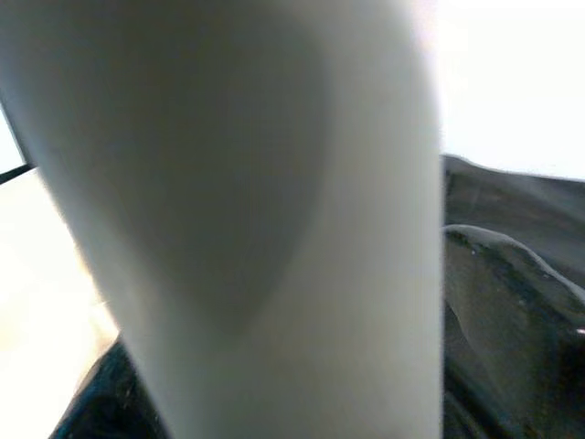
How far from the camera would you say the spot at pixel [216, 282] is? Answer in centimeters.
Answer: The spot at pixel [216, 282] sits about 6 cm away.
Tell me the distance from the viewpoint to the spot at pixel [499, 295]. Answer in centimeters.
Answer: Close to 7 cm.
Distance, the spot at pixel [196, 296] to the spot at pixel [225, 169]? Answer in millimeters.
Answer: approx 21 mm
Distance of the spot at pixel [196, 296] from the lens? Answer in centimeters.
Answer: 6 cm or so.
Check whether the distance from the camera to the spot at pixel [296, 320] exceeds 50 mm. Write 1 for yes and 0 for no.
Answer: 1
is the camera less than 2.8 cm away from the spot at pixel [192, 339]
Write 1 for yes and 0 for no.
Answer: 0
